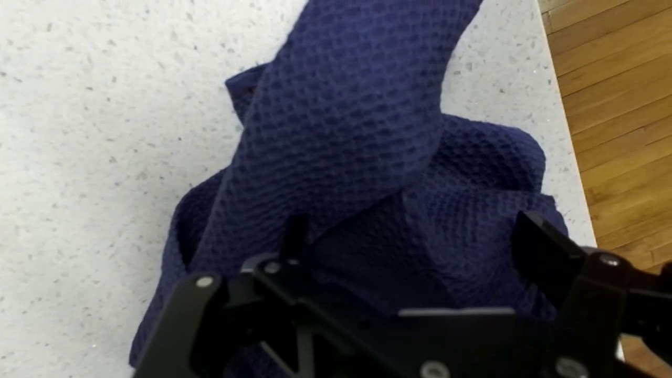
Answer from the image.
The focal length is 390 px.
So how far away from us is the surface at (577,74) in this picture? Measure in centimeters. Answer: 101.3 centimeters.
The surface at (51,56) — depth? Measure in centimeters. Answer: 17.4 centimeters.
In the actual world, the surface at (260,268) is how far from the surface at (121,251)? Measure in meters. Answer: 0.124 meters.
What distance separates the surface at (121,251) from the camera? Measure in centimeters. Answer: 20.1 centimeters.
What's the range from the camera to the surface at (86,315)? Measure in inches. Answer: 8.2 inches.
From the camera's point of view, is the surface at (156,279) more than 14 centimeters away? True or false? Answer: True.
